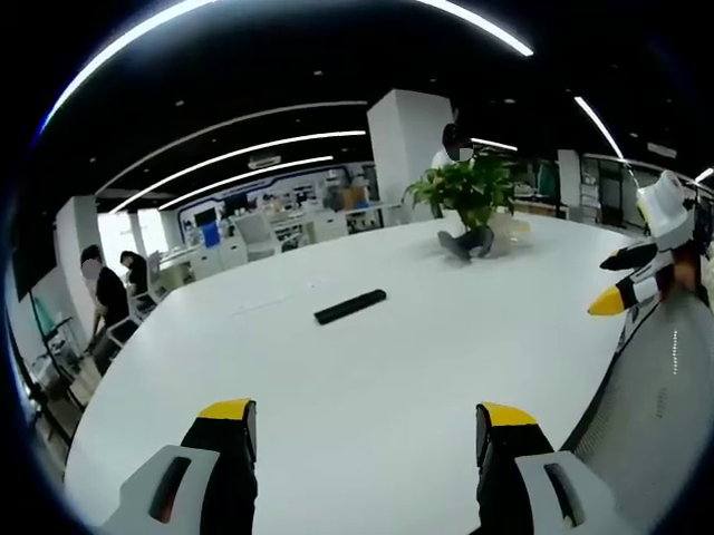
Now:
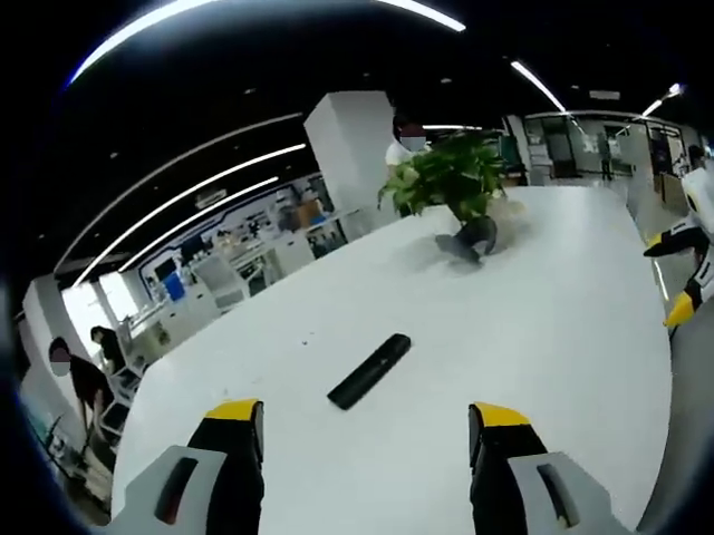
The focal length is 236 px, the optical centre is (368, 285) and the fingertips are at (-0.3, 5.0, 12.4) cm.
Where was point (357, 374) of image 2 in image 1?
[340, 306]
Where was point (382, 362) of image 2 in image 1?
[359, 303]
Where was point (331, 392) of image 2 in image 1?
[317, 312]
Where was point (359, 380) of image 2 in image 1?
[339, 309]
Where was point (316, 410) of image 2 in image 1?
[302, 323]
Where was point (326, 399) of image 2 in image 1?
[312, 316]
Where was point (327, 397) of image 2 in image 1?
[313, 315]
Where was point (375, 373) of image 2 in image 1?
[352, 308]
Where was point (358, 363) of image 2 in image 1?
[343, 301]
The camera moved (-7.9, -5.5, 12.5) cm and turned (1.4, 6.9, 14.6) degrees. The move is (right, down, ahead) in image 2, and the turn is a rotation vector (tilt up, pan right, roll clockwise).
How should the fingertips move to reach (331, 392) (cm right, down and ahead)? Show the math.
Match in image 1: (317, 312)
Lens distortion: too large to triangulate
Depth ≈ 30.2 cm
Right of the camera ≈ -5.2 cm
Down from the camera ≈ 14.9 cm
Offset = (right, down, depth) - fingertips = (-5.2, 14.9, 30.2) - (-0.3, 5.0, 12.4) = (-4.9, 9.9, 17.8) cm
Between the fingers? no
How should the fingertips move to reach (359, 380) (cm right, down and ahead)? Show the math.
Match in image 1: (339, 309)
Lens distortion: too large to triangulate
Depth ≈ 30.7 cm
Right of the camera ≈ -1.3 cm
Down from the camera ≈ 13.1 cm
Offset = (right, down, depth) - fingertips = (-1.3, 13.1, 30.7) - (-0.3, 5.0, 12.4) = (-1.0, 8.1, 18.3) cm
Between the fingers? no
